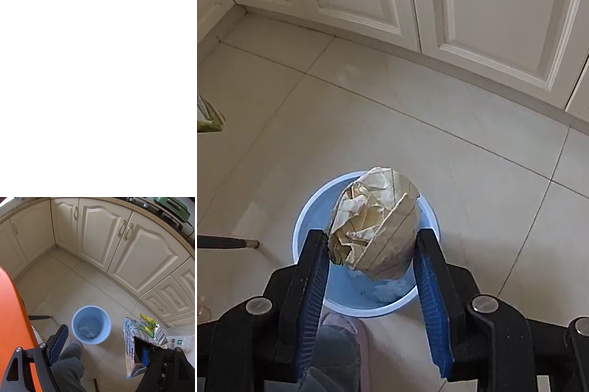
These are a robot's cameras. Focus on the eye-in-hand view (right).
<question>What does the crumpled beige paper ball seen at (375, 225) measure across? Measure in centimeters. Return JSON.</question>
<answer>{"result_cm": 3.0}</answer>
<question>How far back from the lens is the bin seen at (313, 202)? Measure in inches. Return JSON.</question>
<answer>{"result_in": 23.6}</answer>
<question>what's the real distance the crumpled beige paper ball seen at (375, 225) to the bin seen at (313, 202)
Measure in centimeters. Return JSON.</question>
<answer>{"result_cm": 50.1}</answer>
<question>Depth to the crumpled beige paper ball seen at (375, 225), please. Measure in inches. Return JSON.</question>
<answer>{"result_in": 4.4}</answer>
